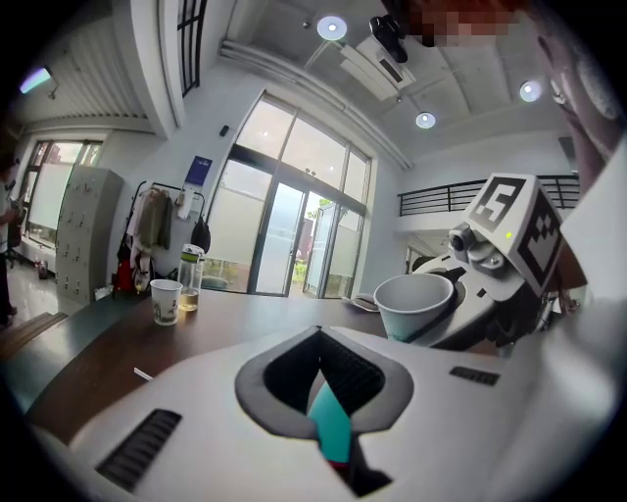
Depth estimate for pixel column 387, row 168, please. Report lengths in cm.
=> 402.1 cm.
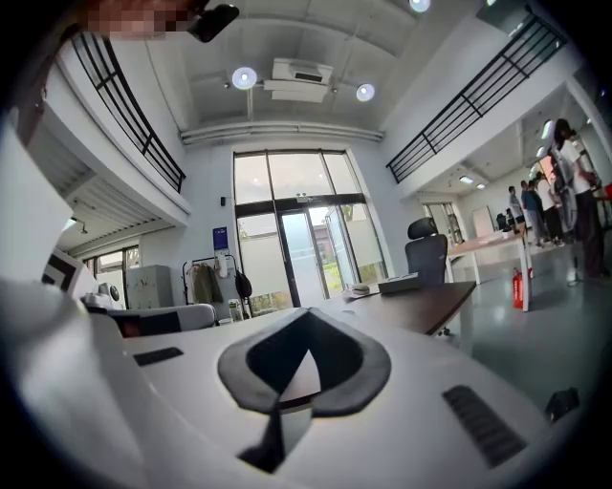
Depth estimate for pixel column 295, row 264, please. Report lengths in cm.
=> 314.3 cm.
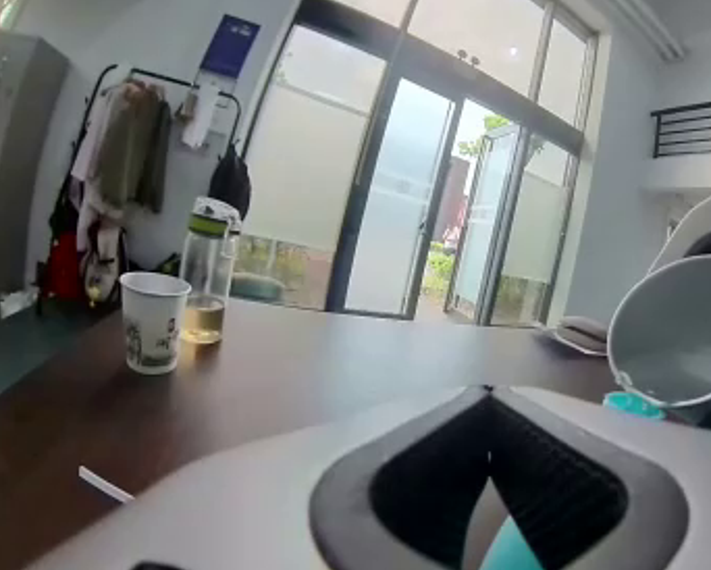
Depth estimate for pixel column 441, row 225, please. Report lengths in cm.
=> 307.3 cm.
